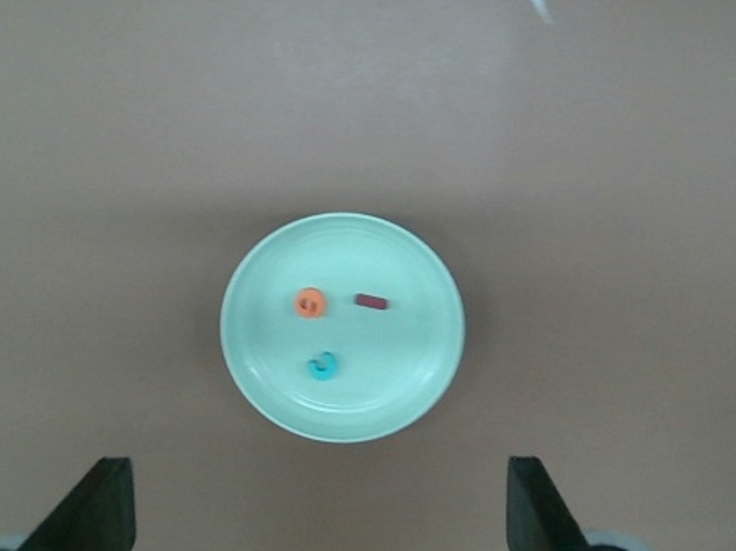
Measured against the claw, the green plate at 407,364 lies right.
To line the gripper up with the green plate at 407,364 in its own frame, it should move 0.05 meters right and 0.08 meters down.
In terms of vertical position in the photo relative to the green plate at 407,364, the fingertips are further down.
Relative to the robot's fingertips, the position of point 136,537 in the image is lower.
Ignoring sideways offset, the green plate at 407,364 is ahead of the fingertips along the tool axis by 0.37 meters.
